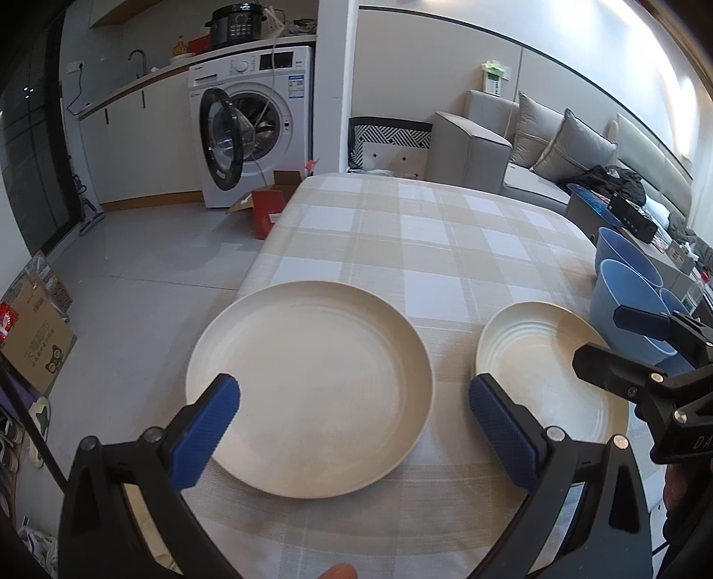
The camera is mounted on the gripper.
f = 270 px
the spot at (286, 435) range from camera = 7.1 in.
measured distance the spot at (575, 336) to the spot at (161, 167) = 77.2 in.
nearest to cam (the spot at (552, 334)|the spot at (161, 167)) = The spot at (552, 334).
